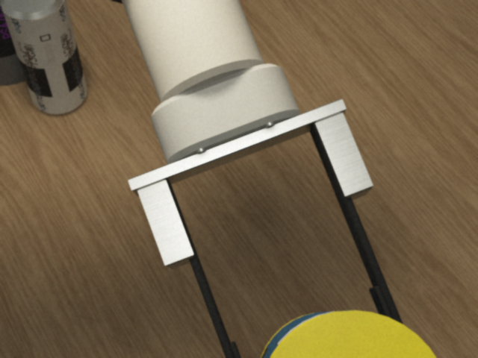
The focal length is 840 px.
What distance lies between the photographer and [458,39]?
849 millimetres

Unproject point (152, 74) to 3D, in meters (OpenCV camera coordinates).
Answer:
(-0.041, -0.050, 0.404)

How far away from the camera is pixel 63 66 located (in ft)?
2.442

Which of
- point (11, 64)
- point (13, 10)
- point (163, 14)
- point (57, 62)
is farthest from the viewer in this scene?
point (11, 64)

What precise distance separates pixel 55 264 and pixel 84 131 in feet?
0.455

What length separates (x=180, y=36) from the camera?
38.8 cm

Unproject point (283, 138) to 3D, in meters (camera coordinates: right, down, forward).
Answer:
(0.021, -0.020, 0.407)

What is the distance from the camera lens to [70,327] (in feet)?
2.232

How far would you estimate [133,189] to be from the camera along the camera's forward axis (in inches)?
15.47

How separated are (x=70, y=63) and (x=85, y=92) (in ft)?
0.179

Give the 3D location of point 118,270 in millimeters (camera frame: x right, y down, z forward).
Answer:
(-101, 77, 708)

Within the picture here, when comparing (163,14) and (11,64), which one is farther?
(11,64)

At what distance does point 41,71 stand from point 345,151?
1.378 ft

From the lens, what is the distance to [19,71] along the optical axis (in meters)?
0.806

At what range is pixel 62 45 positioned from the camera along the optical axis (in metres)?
0.725

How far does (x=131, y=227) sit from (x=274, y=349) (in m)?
0.424

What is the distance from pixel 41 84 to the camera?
756 mm

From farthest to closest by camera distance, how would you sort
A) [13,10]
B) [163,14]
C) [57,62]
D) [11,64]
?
[11,64]
[57,62]
[13,10]
[163,14]

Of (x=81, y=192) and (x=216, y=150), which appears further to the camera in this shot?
(x=81, y=192)

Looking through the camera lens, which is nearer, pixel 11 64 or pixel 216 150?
pixel 216 150

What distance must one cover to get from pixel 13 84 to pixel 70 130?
8.2 centimetres

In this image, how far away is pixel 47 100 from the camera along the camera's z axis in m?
0.775
